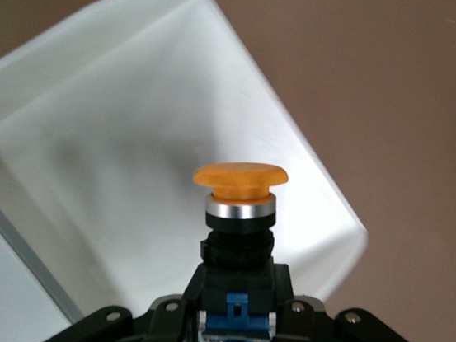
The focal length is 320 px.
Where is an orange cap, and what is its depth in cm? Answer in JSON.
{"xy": [246, 182], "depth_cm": 13.5}
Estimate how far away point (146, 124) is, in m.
0.268
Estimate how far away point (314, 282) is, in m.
0.281
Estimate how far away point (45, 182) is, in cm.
26.8
